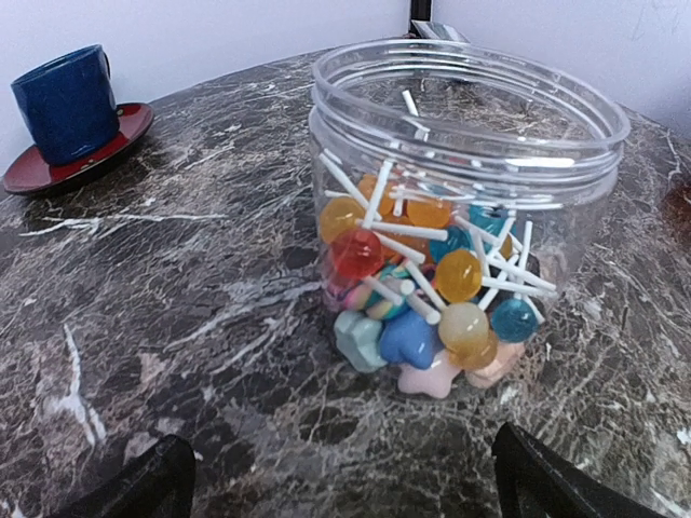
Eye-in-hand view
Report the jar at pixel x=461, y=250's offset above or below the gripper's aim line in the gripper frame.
Up: 0.050 meters.

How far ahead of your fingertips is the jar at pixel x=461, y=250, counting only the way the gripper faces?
0.028 meters.

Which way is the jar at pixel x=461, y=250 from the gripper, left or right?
Right.

